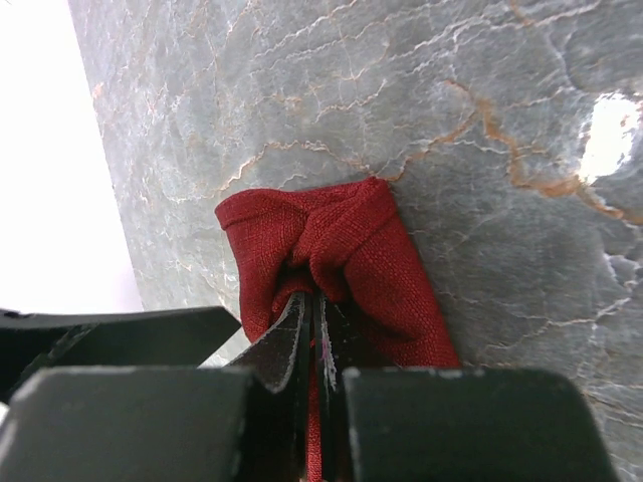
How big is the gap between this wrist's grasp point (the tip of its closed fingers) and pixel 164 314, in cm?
6.4

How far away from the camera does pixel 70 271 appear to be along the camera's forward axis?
0.52 meters

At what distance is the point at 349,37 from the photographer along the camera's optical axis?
119 mm

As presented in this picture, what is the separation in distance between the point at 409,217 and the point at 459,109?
0.114ft

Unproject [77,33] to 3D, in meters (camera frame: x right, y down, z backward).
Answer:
(-0.245, -0.211, -0.394)

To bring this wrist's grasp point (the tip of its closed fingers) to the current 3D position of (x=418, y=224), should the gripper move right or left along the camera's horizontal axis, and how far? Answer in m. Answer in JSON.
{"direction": "right", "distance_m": 0.031}

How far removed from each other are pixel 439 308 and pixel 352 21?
89 mm

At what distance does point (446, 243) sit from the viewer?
0.11 m

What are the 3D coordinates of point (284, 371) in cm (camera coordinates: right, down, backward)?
(-0.7, 2.5, -7.5)

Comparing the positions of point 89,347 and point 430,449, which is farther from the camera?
point 89,347

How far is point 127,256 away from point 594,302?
585 mm

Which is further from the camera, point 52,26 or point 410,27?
point 52,26

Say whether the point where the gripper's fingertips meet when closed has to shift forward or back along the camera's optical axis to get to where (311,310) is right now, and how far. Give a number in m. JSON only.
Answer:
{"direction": "back", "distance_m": 0.028}

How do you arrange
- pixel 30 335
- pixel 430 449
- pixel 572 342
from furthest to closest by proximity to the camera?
1. pixel 30 335
2. pixel 572 342
3. pixel 430 449

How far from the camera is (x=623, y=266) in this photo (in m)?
0.08

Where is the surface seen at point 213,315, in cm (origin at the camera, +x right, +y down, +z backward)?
(-4.6, 3.2, -16.9)

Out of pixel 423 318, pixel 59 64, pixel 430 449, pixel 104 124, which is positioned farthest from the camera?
pixel 59 64

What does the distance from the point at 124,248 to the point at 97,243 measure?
3.5 centimetres

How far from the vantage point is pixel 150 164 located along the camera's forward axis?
1.036ft

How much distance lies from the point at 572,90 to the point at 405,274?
6.0cm

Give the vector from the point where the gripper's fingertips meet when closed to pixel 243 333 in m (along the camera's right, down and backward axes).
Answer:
(-0.047, 0.039, -0.105)

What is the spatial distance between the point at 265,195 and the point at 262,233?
0.043 ft

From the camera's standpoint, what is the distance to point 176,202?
0.29m

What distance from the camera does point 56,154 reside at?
47.0 cm

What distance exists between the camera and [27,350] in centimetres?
14.2

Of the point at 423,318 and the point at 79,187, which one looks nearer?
the point at 423,318

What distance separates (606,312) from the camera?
3.29 inches
